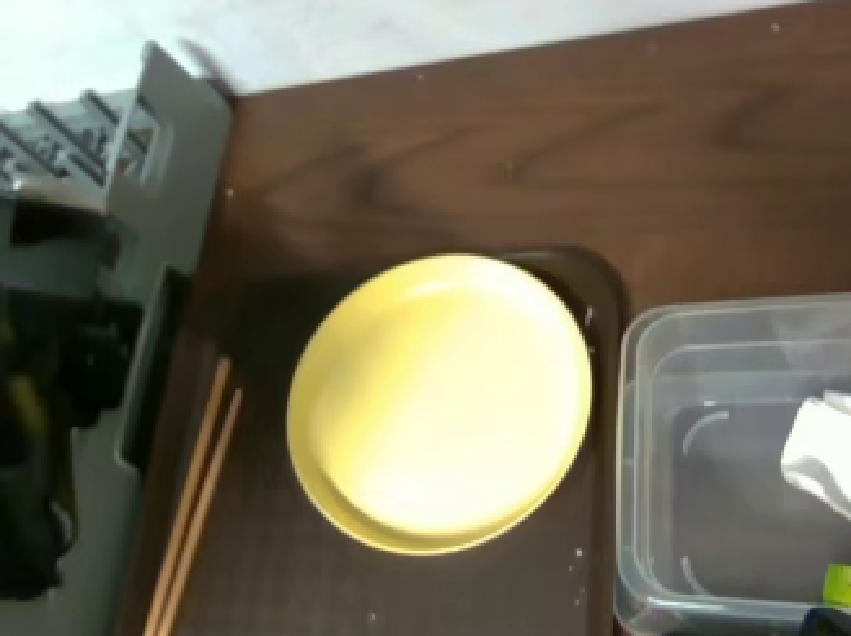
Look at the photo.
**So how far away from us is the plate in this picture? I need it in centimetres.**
50.7 centimetres

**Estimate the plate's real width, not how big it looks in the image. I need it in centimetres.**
18.6 centimetres

